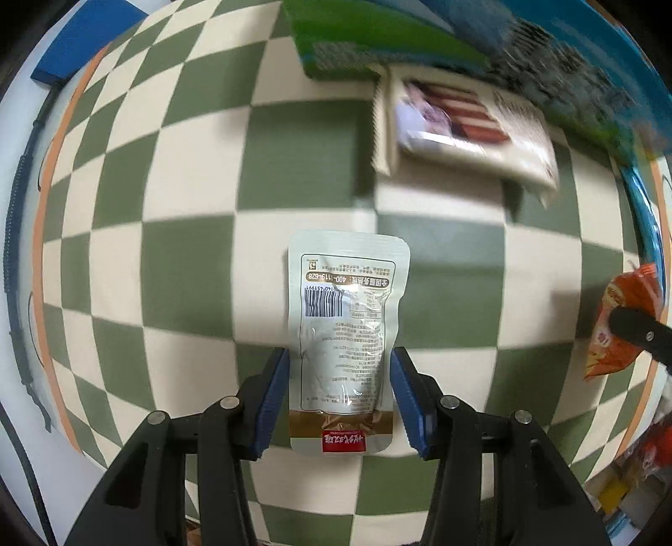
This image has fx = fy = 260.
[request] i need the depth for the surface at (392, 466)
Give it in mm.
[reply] 138
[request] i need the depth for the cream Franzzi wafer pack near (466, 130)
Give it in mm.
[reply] 99
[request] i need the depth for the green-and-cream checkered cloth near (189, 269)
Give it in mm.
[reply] 139
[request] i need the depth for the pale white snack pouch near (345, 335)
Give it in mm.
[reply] 117
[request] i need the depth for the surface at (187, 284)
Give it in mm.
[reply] 140
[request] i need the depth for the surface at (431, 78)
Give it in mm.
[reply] 98
